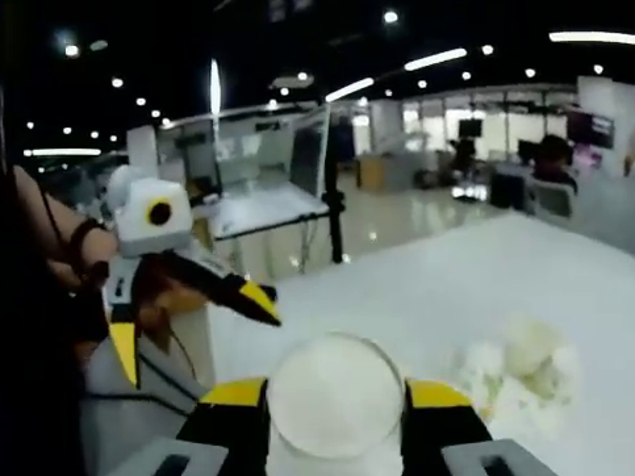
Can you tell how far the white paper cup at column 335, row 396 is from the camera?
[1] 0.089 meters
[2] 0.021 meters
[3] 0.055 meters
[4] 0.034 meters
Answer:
[1]
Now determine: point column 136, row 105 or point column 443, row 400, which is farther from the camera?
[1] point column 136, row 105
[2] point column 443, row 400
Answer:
[1]
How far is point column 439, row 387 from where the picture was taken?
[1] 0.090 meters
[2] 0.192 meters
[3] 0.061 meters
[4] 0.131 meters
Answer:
[1]
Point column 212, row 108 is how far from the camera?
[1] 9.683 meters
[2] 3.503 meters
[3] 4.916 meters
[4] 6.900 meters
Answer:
[3]
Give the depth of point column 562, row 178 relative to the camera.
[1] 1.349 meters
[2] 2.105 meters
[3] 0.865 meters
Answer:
[1]
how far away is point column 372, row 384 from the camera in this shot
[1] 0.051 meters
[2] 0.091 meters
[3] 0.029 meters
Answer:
[2]
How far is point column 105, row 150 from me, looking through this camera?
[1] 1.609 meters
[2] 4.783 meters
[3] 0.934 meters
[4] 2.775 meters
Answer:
[2]
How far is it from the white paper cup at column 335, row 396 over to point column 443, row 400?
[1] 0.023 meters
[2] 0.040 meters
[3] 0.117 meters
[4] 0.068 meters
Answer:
[2]
